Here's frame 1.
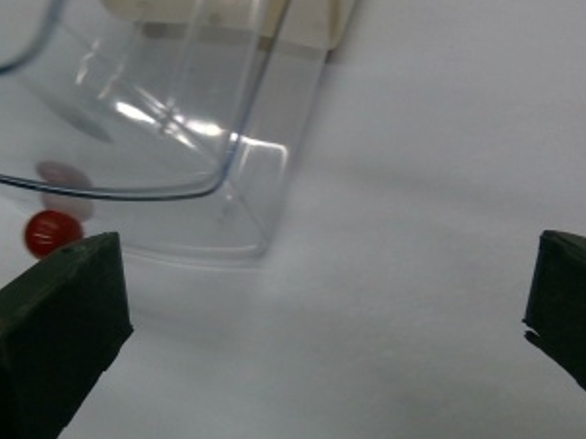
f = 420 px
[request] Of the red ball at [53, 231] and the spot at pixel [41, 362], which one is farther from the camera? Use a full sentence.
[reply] Of the spot at pixel [41, 362] and the red ball at [53, 231], the one farther from the camera is the red ball at [53, 231].
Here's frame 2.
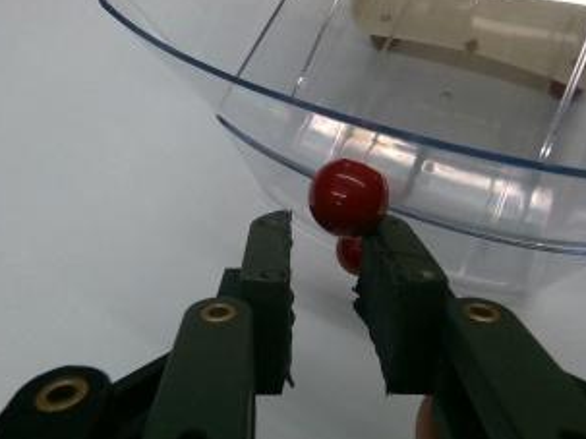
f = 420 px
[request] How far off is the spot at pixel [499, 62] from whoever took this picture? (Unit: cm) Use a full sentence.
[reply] The distance between the lens and the spot at pixel [499, 62] is 21.3 centimetres.
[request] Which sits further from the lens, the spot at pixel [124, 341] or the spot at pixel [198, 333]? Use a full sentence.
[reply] In terms of distance to the camera, between the spot at pixel [198, 333] and the spot at pixel [124, 341] the larger belongs to the spot at pixel [124, 341].
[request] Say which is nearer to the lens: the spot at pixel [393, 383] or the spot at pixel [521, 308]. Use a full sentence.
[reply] Of the spot at pixel [393, 383] and the spot at pixel [521, 308], the camera is closer to the spot at pixel [393, 383].
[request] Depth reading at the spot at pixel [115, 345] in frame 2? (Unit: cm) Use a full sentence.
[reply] Measured from the camera, the spot at pixel [115, 345] in frame 2 is 16.8 centimetres away.
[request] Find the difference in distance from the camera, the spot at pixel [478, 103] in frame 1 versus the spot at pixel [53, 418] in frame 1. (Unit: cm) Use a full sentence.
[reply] The difference in camera distance, the spot at pixel [478, 103] in frame 1 minus the spot at pixel [53, 418] in frame 1, is 12.3 centimetres.
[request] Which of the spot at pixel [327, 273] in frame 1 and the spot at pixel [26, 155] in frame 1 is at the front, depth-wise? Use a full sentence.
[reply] Out of the spot at pixel [327, 273] in frame 1 and the spot at pixel [26, 155] in frame 1, closest to the camera is the spot at pixel [327, 273] in frame 1.
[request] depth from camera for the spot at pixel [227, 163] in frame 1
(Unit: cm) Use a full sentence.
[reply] Along the camera's viewing axis, the spot at pixel [227, 163] in frame 1 is 18.5 centimetres out.
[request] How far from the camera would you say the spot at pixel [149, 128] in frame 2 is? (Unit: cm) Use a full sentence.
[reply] Measured from the camera, the spot at pixel [149, 128] in frame 2 is 22.8 centimetres away.
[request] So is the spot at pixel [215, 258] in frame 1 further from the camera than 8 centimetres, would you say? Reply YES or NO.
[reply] YES.
